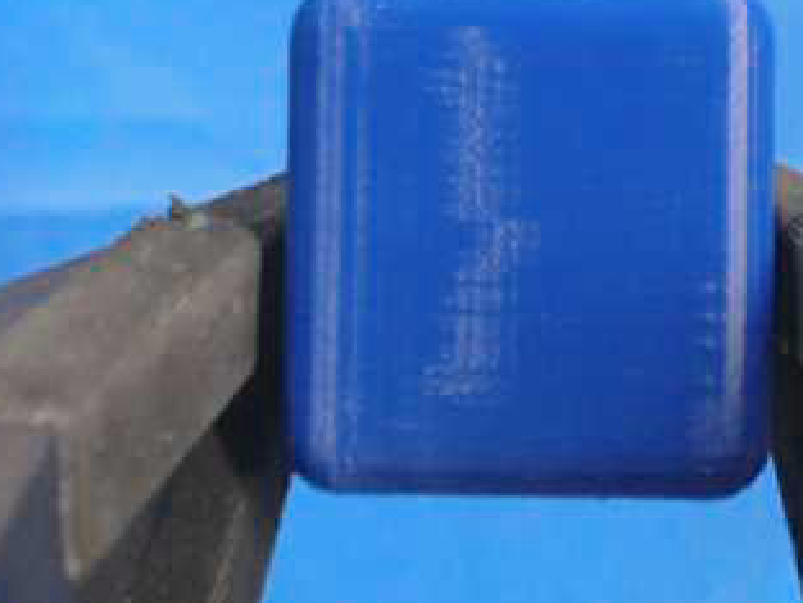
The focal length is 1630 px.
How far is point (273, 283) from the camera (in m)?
0.135
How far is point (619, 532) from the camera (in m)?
0.334
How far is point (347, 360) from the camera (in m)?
0.127
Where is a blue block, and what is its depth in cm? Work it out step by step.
Pixel: (529, 239)
Endpoints: (285, 236), (772, 243)
Span in pixels = √((772 − 285)² + (243 − 236)²) = 487 px
True span ≈ 3.9 cm
Distance = focal length × true span ÷ span in pixels = 1630 × 3.9 ÷ 487 = 13.1 cm
